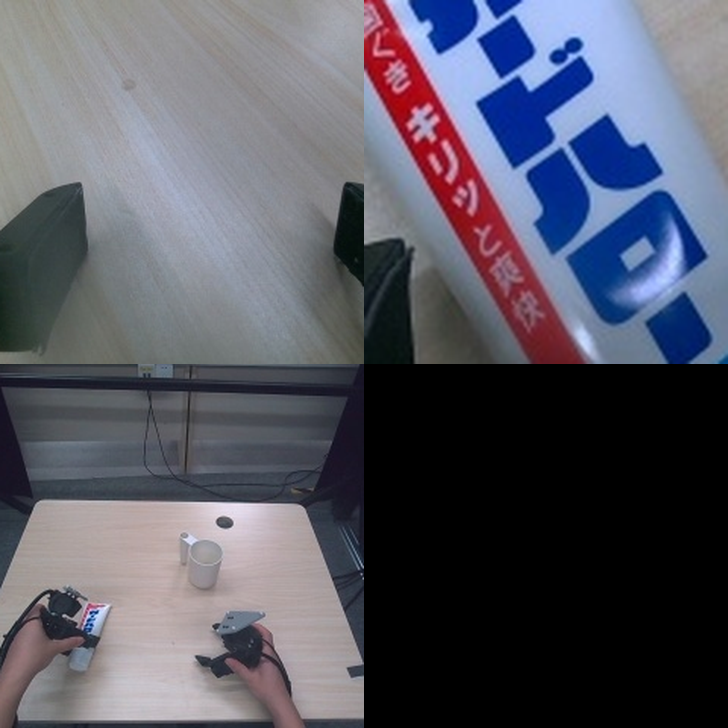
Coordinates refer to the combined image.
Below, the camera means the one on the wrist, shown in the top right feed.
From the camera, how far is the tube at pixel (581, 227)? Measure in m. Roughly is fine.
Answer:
0.10m
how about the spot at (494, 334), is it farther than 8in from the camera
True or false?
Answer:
false
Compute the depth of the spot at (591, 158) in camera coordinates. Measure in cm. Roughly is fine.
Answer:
10cm
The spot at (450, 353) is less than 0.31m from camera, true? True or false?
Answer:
true
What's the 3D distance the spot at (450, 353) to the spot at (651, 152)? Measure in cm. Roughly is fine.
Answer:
5cm
